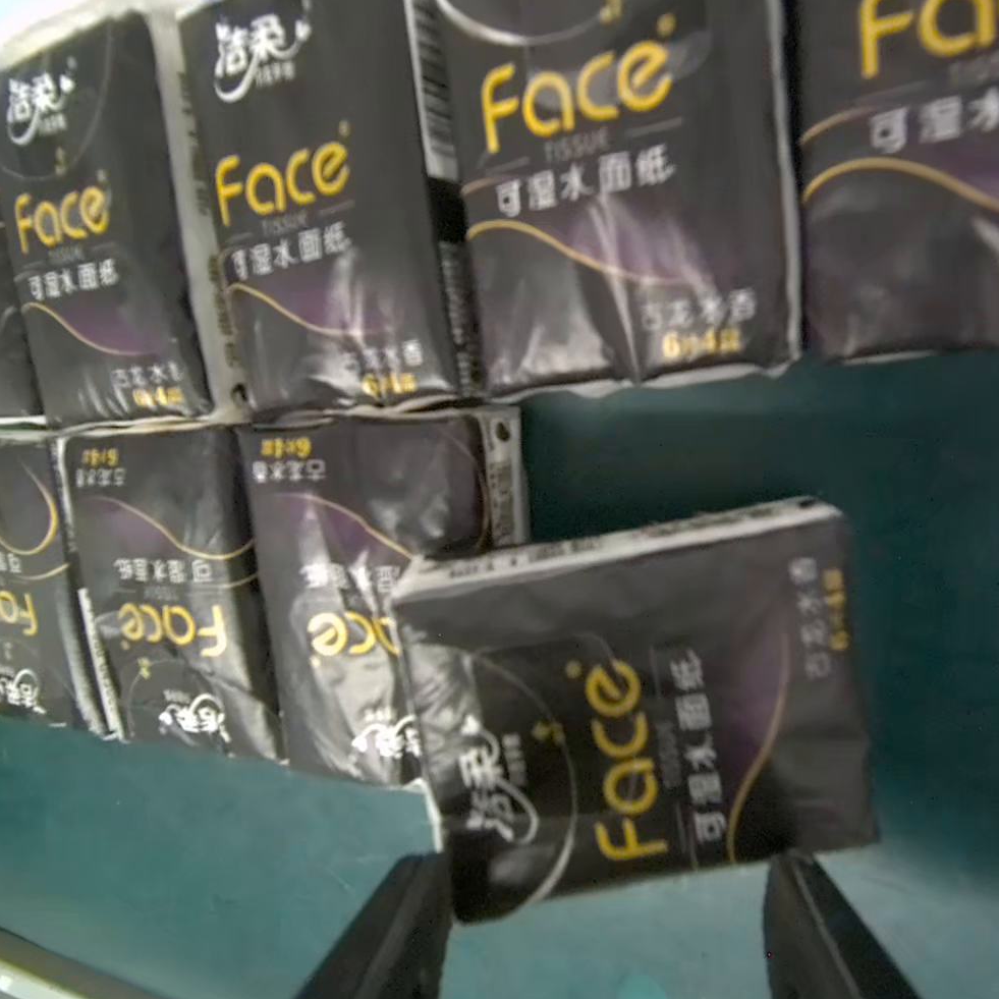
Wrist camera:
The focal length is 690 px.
Question: Jaw opening for the black tissue packet near <631, 669> in cm?
Answer: 5.7

Question: Estimate, in the real 3D scene, the distance from the black tissue packet near <631, 669> to the black Face packet near <367, 495>. I need it in cm.
Answer: 5.3

Question: Which of the black Face packet near <367, 495> or the black tissue packet near <631, 669> is the shorter distance from the camera?
Answer: black tissue packet

